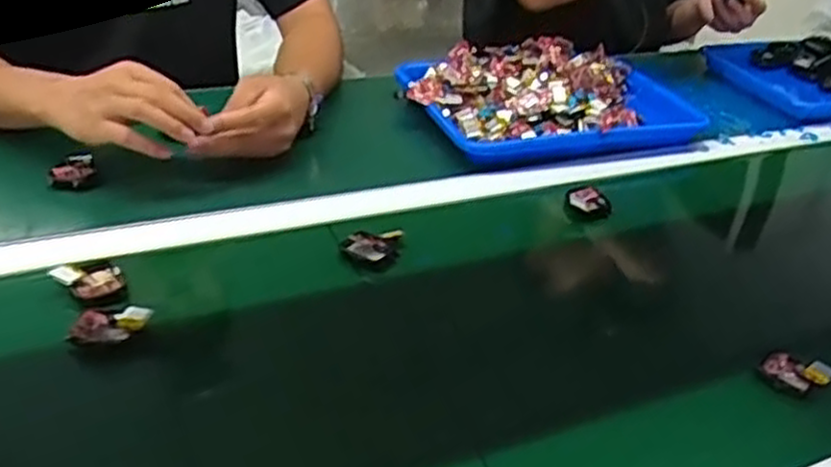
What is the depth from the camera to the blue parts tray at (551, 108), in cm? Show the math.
Opposite edges: (395, 71), (707, 124)
Physical span across the line of sight: about 38.5 cm
Apparent span = sqrt((707 - 395)^2 + (124 - 71)^2) = 316 px
Focal length: about 760 px
Depth = focal length * physical span / apparent span = 760 * 38.5 / 316 = 92.6 cm
